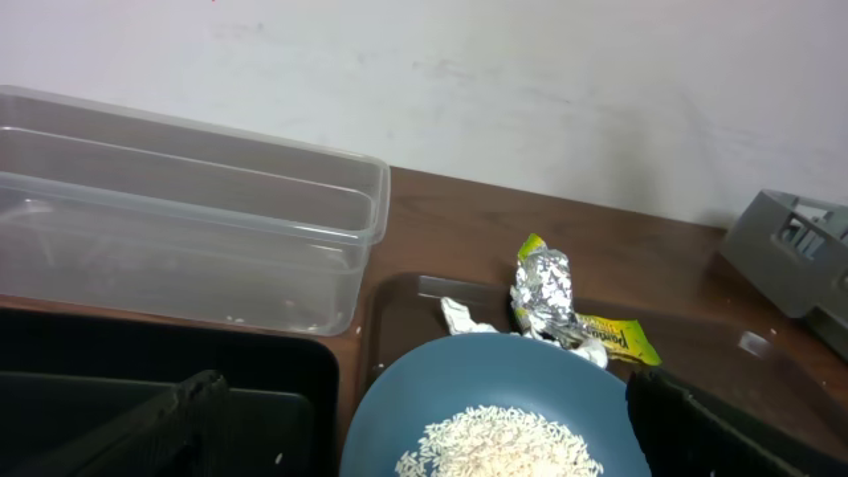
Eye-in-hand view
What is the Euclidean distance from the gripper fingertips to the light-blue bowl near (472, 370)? approx. 7.9 inches
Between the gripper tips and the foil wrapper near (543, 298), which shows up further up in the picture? the foil wrapper near (543, 298)
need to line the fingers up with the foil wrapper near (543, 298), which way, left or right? right
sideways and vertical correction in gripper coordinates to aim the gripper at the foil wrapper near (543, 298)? right by 3.9 inches and down by 5.2 inches
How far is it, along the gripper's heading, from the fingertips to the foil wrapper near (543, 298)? approx. 9.2 inches
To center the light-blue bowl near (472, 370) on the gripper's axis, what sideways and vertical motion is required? right by 1.2 inches and down by 5.2 inches
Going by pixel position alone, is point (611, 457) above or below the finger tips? below
